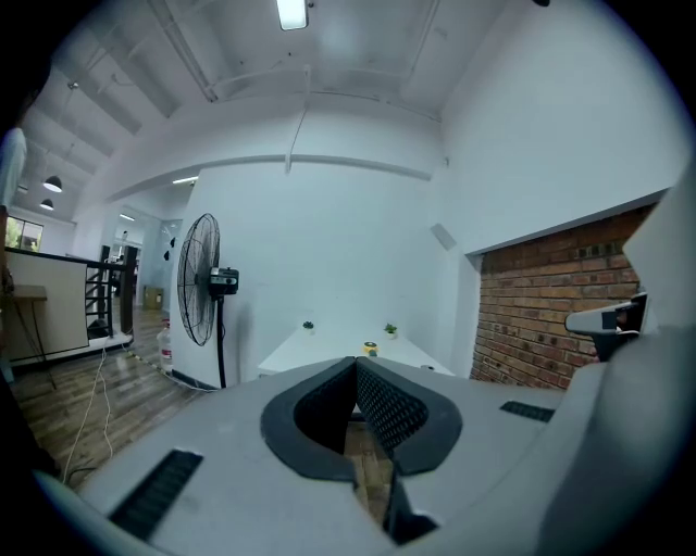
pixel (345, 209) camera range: 1.156 metres
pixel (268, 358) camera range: 0.575 metres
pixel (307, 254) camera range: 1.112 metres
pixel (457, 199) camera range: 1.077 metres
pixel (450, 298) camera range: 1.086 metres
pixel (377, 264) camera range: 1.146 metres
